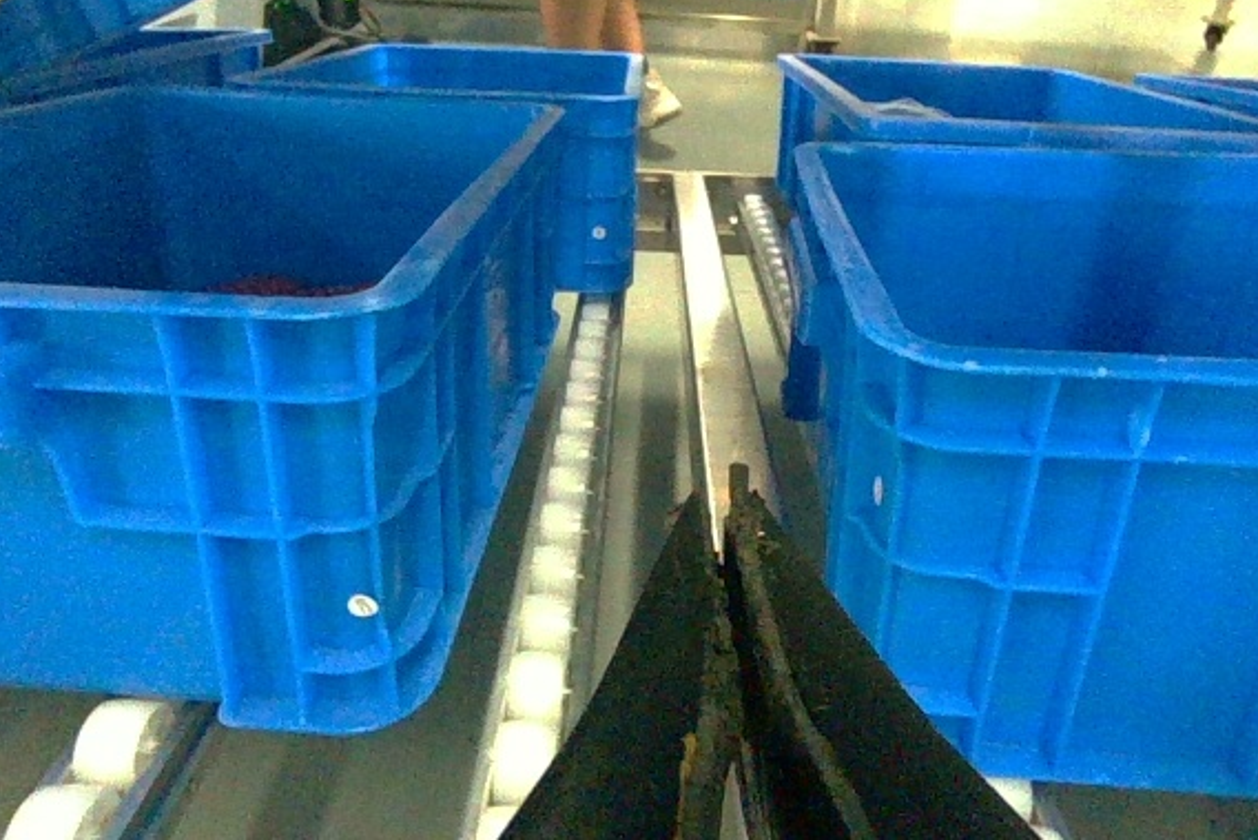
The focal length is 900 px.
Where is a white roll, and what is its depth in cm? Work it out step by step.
Position in the image: (122, 734)
Endpoints: (87, 722), (152, 760)
Apparent size = sqrt((152 - 87)^2 + (760 - 722)^2) = 75 px
Real size: about 2.7 cm
Depth = focal length * real size / apparent size = 900 * 2.7 / 75 = 32.4 cm
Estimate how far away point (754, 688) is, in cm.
7.4
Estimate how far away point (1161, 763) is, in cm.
30.7
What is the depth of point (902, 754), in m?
0.064
